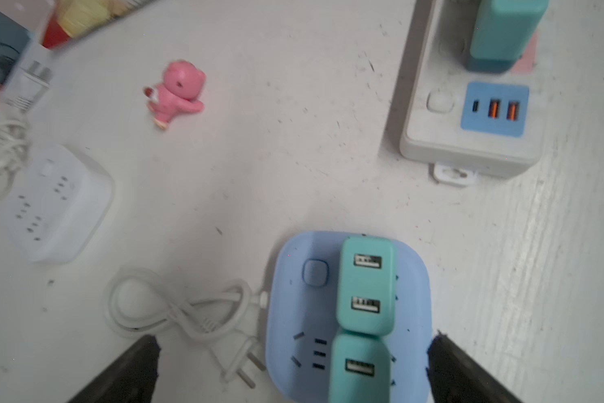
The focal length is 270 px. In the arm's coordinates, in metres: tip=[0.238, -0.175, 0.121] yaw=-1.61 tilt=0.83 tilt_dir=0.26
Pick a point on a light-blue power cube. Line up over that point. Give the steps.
Light-blue power cube: at (299, 323)
Going straight down, the gripper lands at: (329, 320)
Gap right in the picture ≈ -0.019 m
Gap up in the picture ≈ -0.002 m
Picture right, in the arm's axes = (cos(yaw), sin(yaw)) = (cos(-1.61), sin(-1.61)) = (-0.039, -0.999)
Picture up, in the arm's axes = (-sin(yaw), cos(yaw)) = (0.999, -0.039)
Move = gap right × picture right + gap up × picture up = -0.019 × (-0.039, -0.999) + (-0.002) × (0.999, -0.039) = (-0.001, 0.019) m
Goal = tip + move = (0.238, -0.175) + (-0.001, 0.019) = (0.237, -0.156) m
Length of the move = √((-0.001)² + 0.019²) = 0.019 m
Lined up already (within 0.02 m)? 0.019 < 0.02, so yes
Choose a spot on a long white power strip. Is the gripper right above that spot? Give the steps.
Long white power strip: at (439, 130)
Going straight down, the gripper lands at: (329, 320)
Gap right in the picture ≈ 0.079 m
Gap up in the picture ≈ 0.109 m
Picture right, in the arm's axes = (cos(yaw), sin(yaw)) = (cos(-1.61), sin(-1.61)) = (-0.039, -0.999)
Picture up, in the arm's axes = (-sin(yaw), cos(yaw)) = (0.999, -0.039)
Move = gap right × picture right + gap up × picture up = 0.079 × (-0.039, -0.999) + 0.109 × (0.999, -0.039) = (0.106, -0.083) m
Goal = tip + move = (0.238, -0.175) + (0.106, -0.083) = (0.344, -0.258) m
Length of the move = √(0.106² + (-0.083)²) = 0.135 m
Lined up (within 0.02 m)? 0.135 ≥ 0.02, so no
